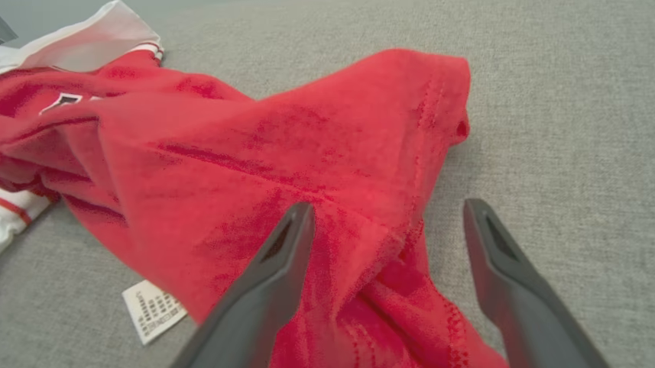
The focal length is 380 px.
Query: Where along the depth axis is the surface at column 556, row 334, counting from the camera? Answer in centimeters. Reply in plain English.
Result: The surface at column 556, row 334 sits 6.3 centimeters from the camera.
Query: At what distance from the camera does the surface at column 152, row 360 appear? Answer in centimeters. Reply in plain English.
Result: The range from the camera to the surface at column 152, row 360 is 14.7 centimeters.
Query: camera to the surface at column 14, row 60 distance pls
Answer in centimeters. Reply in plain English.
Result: The depth of the surface at column 14, row 60 is 28.6 centimeters.
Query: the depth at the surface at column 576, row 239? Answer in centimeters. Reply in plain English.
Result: In camera coordinates, the surface at column 576, row 239 has a depth of 12.4 centimeters.
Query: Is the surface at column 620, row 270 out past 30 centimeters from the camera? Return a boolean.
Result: false
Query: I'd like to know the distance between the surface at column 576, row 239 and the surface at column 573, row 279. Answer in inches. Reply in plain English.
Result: The actual distance between the surface at column 576, row 239 and the surface at column 573, row 279 is close to 0.6 inches.
